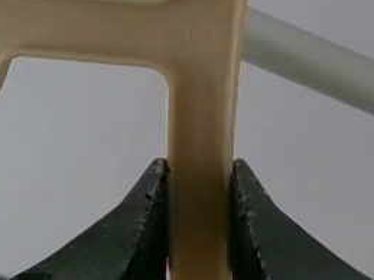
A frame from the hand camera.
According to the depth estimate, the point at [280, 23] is 0.21 m from the camera.
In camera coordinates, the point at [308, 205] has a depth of 0.61 m.
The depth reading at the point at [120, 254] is 0.09 m.
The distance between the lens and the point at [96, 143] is 0.62 m.
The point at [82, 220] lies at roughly 0.63 m from the camera.
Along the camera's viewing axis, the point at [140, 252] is 0.09 m out.
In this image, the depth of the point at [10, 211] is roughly 0.64 m.
